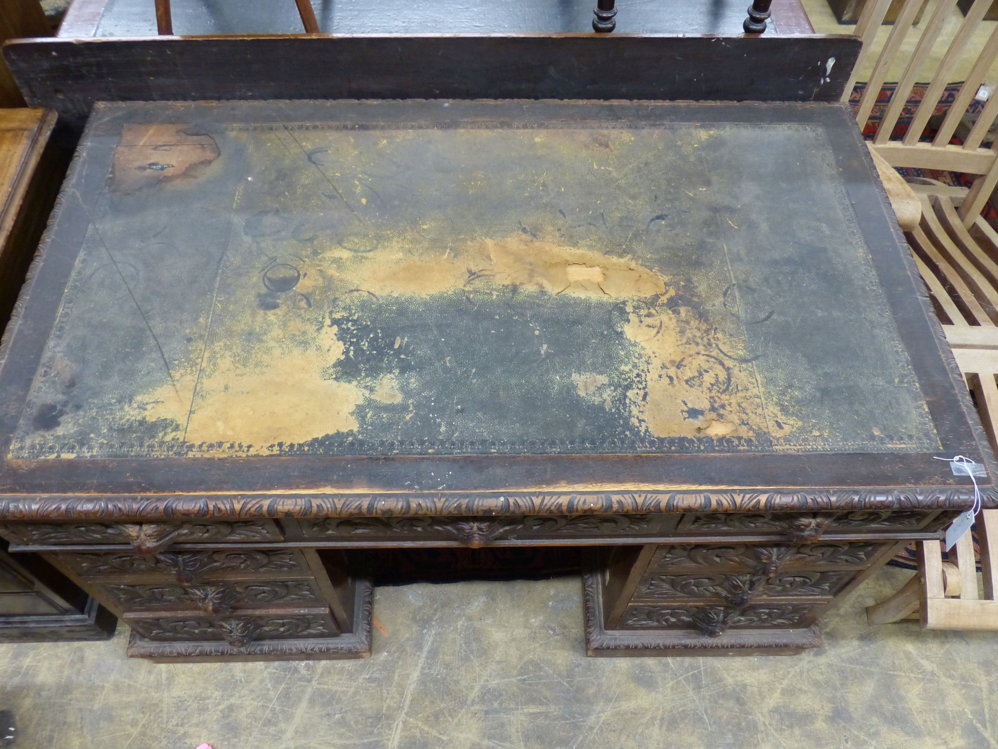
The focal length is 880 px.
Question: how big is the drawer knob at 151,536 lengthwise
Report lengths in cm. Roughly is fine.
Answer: 7

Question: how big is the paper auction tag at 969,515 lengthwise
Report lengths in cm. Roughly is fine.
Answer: 12

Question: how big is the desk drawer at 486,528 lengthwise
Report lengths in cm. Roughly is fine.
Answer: 52

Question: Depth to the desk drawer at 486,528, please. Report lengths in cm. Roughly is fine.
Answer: 119

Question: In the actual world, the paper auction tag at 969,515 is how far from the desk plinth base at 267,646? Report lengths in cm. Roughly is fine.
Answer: 119

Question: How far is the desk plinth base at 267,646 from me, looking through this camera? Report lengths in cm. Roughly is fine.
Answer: 161

